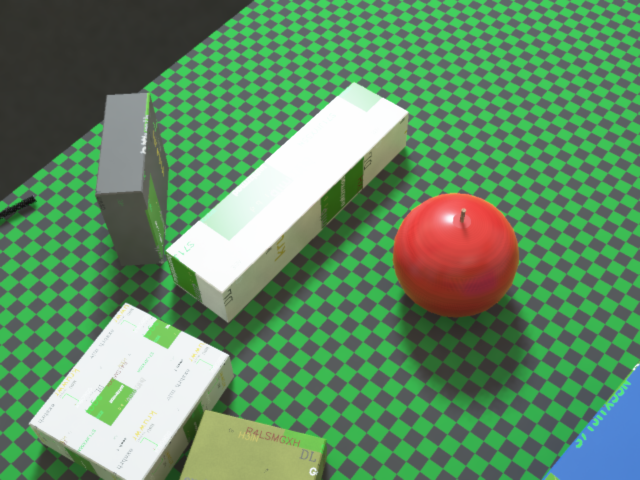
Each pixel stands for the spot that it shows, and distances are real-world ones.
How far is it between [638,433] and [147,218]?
0.301 meters

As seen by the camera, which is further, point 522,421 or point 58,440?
point 522,421

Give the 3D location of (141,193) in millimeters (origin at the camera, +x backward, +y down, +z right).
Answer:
(-500, -27, -105)

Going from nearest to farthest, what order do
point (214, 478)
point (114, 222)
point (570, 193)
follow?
point (214, 478), point (114, 222), point (570, 193)

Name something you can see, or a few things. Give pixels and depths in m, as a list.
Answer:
- box (134, 398): 0.474 m

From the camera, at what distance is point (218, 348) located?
523 mm

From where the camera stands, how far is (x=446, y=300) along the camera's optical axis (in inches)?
19.35

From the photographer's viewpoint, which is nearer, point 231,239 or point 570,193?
point 231,239

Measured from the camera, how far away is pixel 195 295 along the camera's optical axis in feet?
1.771

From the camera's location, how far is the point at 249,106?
643 mm

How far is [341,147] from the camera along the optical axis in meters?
0.568

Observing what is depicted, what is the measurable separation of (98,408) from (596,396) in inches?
11.27

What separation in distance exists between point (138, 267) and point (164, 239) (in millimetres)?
26

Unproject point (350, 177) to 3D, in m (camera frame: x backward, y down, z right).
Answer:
(-0.566, -0.042, 0.020)

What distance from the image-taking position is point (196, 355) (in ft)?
1.603

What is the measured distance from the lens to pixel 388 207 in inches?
22.99

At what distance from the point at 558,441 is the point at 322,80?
32.3cm

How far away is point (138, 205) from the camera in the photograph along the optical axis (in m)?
0.509
